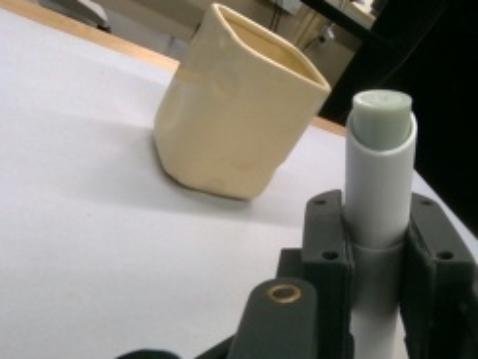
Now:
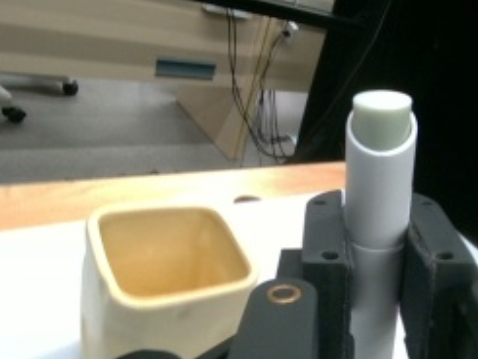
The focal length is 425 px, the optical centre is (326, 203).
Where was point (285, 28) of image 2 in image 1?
[322, 34]
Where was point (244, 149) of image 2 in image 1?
hidden
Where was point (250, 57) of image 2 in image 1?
hidden
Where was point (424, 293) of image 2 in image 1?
on the gripper
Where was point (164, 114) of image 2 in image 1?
hidden
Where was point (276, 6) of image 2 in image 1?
[324, 3]
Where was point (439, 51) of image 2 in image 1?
[455, 92]
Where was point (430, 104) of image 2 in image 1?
[434, 137]
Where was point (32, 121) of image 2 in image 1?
hidden
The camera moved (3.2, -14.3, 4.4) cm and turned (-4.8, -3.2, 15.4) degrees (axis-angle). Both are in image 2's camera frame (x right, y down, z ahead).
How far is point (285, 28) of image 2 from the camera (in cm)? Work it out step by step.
In image 1: (322, 34)
Lens distortion: small
Without the rotation = (322, 34) rotated by (4.8, 3.2, -15.4) degrees = (295, -4)
Parallax in y = -4 − 28 = -32 px
Pixels from centre = -4 − 203 = -207 px
Depth = (focal length × move down − pixels from centre × move ahead) ÷ parallax = (425 × (-14.3) − (-207) × 4.4) ÷ (-32) = (-6077.5 − (-910.8)) ÷ (-32) = -5166.7 ÷ (-32) = 161.5 cm
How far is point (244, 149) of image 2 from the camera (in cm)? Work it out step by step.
In image 1: hidden, so can't triangulate
Estimated depth ≈ 184.6 cm
